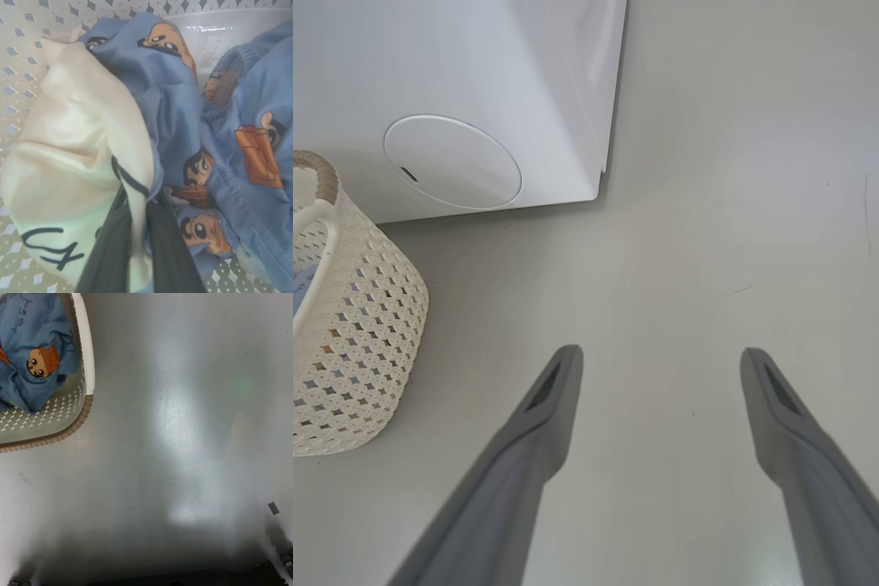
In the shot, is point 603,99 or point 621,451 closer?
point 621,451

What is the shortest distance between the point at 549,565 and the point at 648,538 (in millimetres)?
67

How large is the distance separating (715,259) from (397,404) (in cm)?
28.5

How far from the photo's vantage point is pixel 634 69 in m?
0.457

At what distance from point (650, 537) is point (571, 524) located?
0.053 metres

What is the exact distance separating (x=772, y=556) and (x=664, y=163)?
0.323 meters

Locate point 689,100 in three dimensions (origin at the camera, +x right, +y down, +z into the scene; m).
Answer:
(0.108, -0.201, 0.407)

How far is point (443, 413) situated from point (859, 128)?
0.429 meters

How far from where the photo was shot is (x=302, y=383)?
26.7cm

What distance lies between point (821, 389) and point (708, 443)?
0.272 ft

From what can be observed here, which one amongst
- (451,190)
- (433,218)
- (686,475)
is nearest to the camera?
(686,475)

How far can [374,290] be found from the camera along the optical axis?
320 millimetres

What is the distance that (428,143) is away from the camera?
0.323 meters

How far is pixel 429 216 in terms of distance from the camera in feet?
1.358

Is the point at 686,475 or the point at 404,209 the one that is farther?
the point at 404,209

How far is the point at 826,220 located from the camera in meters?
0.296

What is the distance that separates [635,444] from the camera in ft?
0.897

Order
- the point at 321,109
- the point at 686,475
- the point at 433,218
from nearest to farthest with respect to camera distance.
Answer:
the point at 686,475, the point at 321,109, the point at 433,218

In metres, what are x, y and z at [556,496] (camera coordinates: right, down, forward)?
(-0.020, 0.138, 0.277)

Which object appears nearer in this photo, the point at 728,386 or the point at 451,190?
the point at 728,386

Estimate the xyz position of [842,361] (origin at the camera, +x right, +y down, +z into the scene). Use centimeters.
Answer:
(17.2, 4.6, 24.8)

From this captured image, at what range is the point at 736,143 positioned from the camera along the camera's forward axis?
36.2cm

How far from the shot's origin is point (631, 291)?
328 millimetres
